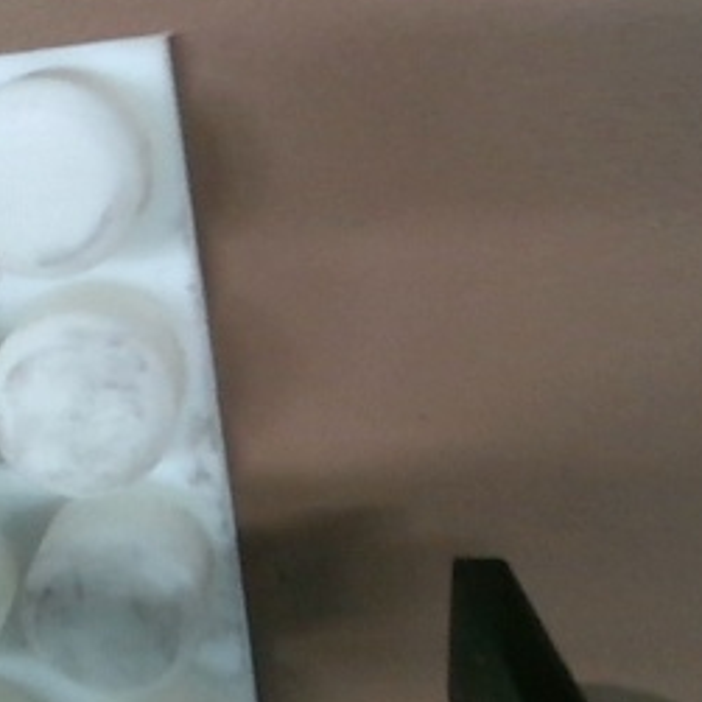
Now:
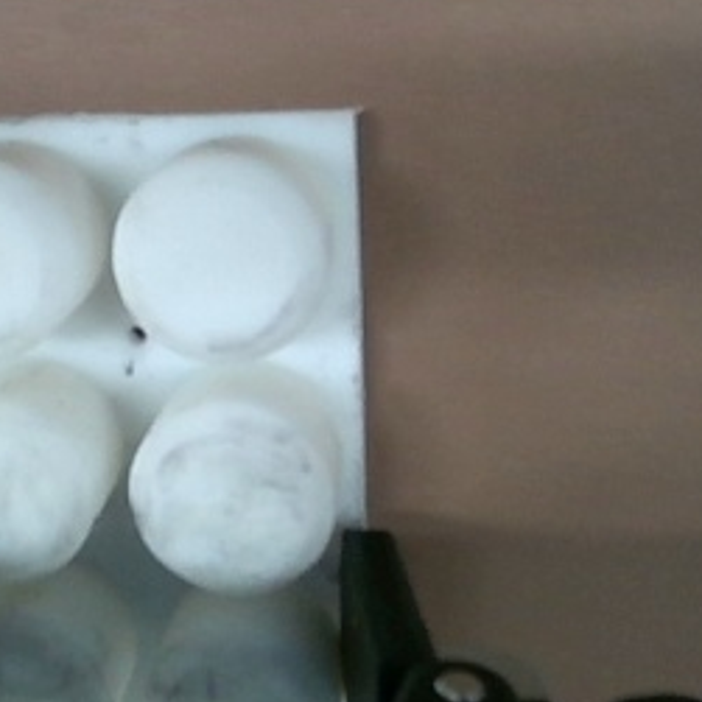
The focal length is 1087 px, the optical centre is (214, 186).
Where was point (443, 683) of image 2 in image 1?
on the gripper
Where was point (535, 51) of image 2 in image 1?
out of view
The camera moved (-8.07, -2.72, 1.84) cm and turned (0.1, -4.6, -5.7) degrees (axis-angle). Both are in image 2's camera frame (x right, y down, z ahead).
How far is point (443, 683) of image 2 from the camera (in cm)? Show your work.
Match in image 1: it moves with the camera, so can't triangulate
Depth by eye ≈ 11.3 cm
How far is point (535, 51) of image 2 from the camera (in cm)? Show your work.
Match in image 1: out of view, so can't triangulate
Depth by eye ≈ 14.1 cm
